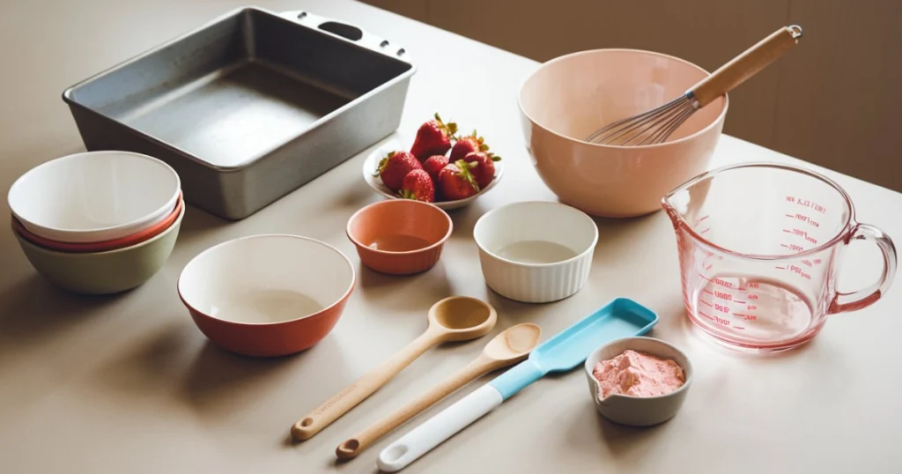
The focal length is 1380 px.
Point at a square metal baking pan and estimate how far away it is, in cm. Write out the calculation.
Pixel: (249, 105)
Endpoints: (76, 123), (409, 83)
Apparent span = √((409 − 76)² + (123 − 83)²) = 335 px
Actual span ≈ 31.8 cm
Depth = focal length × actual span ÷ apparent span = 1380 × 31.8 ÷ 335 = 131.0 cm
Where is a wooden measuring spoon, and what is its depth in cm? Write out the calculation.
Pixel: (438, 332)
Endpoints: (292, 435), (488, 303)
Apparent span = √((488 − 292)² + (435 − 303)²) = 236 px
Actual span ≈ 17.9 cm
Depth = focal length × actual span ÷ apparent span = 1380 × 17.9 ÷ 236 = 104.7 cm
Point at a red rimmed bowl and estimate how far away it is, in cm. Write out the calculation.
Pixel: (266, 293)
Endpoints: (181, 299), (352, 286)
Apparent span = √((352 − 181)² + (299 − 286)²) = 171 px
Actual span ≈ 13.4 cm
Depth = focal length × actual span ÷ apparent span = 1380 × 13.4 ÷ 171 = 108.1 cm
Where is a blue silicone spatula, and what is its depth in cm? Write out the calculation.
Pixel: (522, 376)
Endpoints: (376, 463), (641, 306)
Apparent span = √((641 − 376)² + (463 − 306)²) = 308 px
Actual span ≈ 22.8 cm
Depth = focal length × actual span ÷ apparent span = 1380 × 22.8 ÷ 308 = 102.2 cm
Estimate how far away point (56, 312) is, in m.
1.091
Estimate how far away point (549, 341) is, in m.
1.042
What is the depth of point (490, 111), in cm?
135.7
